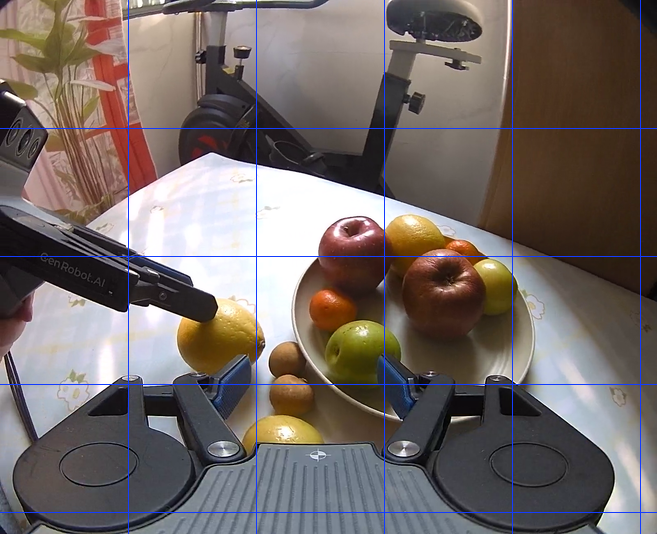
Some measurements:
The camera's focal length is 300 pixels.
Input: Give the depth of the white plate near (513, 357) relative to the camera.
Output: 19.2 cm
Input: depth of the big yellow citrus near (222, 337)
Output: 18.4 cm
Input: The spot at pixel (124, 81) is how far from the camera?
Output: 56.4 cm
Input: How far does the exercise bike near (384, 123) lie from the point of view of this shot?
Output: 64.1 cm
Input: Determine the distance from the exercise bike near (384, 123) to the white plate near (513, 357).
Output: 63.0 cm
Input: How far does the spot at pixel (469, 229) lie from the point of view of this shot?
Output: 34.6 cm
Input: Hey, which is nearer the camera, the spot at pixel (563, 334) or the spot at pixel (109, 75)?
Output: the spot at pixel (563, 334)
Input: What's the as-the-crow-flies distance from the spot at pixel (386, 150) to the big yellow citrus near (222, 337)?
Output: 66.8 cm
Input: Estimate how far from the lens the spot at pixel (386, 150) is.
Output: 69.0 cm
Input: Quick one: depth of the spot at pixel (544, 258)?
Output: 30.1 cm
